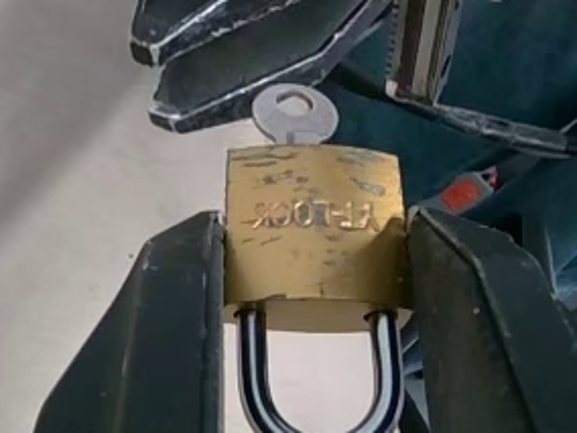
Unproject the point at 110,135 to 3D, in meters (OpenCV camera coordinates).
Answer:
(-0.048, -0.022, 0.212)

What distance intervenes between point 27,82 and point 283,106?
0.367 feet

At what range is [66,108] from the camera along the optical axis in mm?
206

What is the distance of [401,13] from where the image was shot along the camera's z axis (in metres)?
0.174

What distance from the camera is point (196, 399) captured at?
2.62 inches

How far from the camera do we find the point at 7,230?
0.172m

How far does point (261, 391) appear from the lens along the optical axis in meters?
0.092

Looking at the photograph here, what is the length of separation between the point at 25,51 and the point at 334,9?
10.0 centimetres

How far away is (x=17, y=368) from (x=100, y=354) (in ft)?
0.309

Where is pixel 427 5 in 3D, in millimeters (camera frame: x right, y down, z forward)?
(29, -44, 167)

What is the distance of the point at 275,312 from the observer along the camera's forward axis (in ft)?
0.324

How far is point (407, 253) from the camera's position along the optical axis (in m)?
0.100

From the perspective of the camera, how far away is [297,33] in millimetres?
138

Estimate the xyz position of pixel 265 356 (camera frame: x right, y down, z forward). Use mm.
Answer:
(-3, 16, 92)

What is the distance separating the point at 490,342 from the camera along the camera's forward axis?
0.071m
